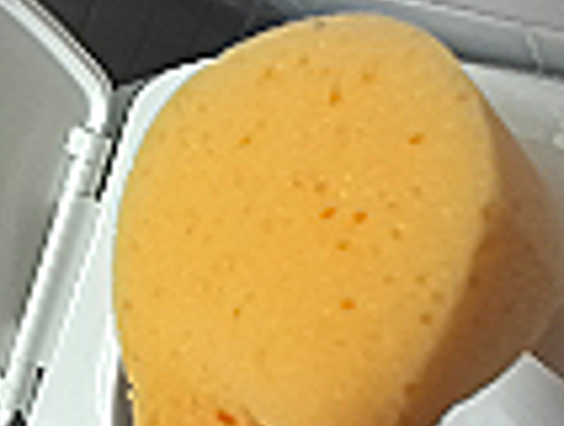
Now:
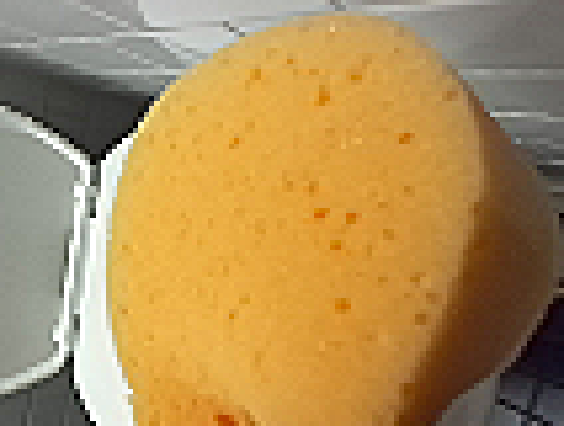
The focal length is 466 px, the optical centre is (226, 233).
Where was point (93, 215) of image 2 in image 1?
[99, 194]
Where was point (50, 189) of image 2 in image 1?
[23, 127]
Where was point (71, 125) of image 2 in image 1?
[68, 9]
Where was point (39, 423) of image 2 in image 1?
out of view
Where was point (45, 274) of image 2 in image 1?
out of view
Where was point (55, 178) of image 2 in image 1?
[37, 108]
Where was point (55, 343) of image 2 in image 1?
out of view
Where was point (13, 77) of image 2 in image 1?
out of view
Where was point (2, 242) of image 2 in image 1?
out of view
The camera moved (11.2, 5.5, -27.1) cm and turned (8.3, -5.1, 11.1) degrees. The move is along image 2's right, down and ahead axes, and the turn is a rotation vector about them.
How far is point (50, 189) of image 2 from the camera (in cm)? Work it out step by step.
In image 1: (23, 127)
Lens distortion: small
Without the rotation = (23, 127) rotated by (-8.3, 5.1, -11.1) degrees = (64, 233)
Parallax in y = 233 - 189 = 44 px
Pixels from centre = 233 - 233 = 0 px
Depth = (focal length * move down - pixels from centre * move ahead) / parallax = (466 * 5.5 - 0 * (-27.1)) / 44 = (2563 - 0) / 44 = 2563 / 44 = 58.2 cm
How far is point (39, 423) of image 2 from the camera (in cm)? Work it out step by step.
In image 1: out of view, so can't triangulate
Depth by eye ~ 96.2 cm
